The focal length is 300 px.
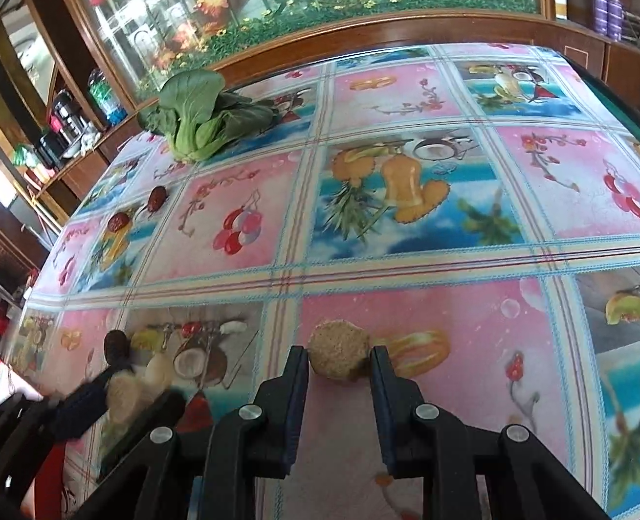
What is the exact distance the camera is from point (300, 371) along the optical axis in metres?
0.100

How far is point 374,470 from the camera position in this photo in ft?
0.319

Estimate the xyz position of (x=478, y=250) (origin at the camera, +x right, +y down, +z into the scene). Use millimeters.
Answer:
(83, -6, 142)

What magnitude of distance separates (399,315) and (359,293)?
0.079ft

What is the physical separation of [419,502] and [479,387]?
0.054 meters

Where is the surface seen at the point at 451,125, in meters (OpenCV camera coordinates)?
(0.107, -0.114, 0.218)

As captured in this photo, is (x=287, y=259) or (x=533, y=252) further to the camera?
(x=287, y=259)

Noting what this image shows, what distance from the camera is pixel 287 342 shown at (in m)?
0.145

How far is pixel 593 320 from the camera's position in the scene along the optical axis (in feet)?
0.322

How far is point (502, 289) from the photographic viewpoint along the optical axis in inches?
4.94

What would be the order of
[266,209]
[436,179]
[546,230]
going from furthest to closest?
[266,209] → [436,179] → [546,230]

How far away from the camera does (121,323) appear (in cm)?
19.5

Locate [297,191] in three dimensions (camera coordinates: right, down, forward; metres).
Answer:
(-0.016, -0.050, 0.215)

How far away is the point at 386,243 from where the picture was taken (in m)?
0.163

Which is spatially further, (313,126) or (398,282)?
(313,126)

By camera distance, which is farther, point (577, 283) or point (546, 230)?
point (546, 230)

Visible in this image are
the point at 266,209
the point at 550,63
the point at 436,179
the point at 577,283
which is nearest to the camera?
the point at 577,283

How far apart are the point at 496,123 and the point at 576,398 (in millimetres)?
220

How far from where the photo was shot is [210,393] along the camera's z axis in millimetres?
140

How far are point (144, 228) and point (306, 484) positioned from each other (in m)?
0.268

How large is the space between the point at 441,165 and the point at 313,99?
0.195 m

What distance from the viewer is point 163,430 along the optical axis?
66mm

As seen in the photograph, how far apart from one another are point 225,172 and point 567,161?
0.297 meters
